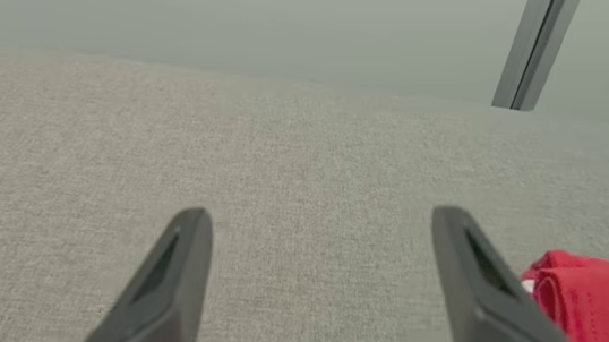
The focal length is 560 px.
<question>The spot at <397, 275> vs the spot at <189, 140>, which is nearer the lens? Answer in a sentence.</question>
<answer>Looking at the spot at <397, 275> and the spot at <189, 140>, the camera sits closer to the spot at <397, 275>.</answer>
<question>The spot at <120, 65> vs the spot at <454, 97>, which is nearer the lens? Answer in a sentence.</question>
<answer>Looking at the spot at <120, 65> and the spot at <454, 97>, the camera sits closer to the spot at <120, 65>.</answer>
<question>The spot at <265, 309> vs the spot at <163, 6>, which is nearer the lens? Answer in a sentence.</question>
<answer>Looking at the spot at <265, 309> and the spot at <163, 6>, the camera sits closer to the spot at <265, 309>.</answer>
